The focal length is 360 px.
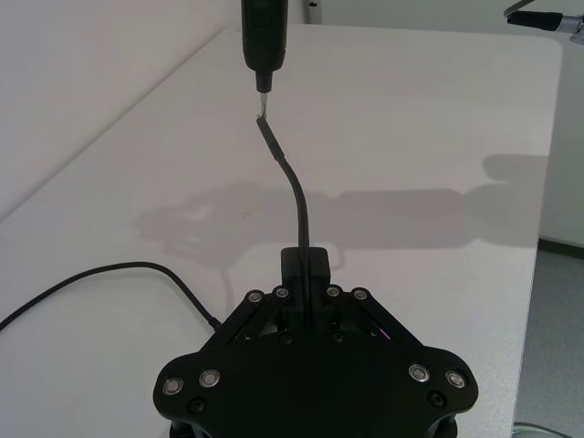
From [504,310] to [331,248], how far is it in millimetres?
135

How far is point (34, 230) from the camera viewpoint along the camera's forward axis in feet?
1.193

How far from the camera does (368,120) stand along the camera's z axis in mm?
418

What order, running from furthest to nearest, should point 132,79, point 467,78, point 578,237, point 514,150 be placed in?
point 578,237
point 132,79
point 467,78
point 514,150

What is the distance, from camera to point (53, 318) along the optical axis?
293 mm

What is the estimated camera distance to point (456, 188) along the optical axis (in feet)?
1.098

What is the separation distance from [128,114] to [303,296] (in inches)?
18.35

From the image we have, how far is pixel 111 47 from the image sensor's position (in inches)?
19.25

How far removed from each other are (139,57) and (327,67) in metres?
0.280

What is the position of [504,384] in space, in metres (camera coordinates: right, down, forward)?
(0.134, 0.103, 0.224)

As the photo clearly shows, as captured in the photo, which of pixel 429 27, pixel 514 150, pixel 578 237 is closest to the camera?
pixel 514 150

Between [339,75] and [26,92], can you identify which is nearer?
[26,92]

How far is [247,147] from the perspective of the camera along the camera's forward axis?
1.358 feet

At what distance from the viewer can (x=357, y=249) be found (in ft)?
0.991

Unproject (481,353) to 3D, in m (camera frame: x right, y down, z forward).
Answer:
(0.127, 0.089, 0.237)

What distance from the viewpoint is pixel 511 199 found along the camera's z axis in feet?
1.049

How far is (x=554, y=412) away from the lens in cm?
90.6

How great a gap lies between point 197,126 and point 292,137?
13.0cm

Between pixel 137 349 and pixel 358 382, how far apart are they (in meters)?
0.222

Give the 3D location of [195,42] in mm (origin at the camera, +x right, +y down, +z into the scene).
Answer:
(-167, -312, 625)

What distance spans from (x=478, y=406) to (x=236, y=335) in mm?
177

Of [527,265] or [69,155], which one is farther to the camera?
[69,155]

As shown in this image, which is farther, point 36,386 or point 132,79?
point 132,79
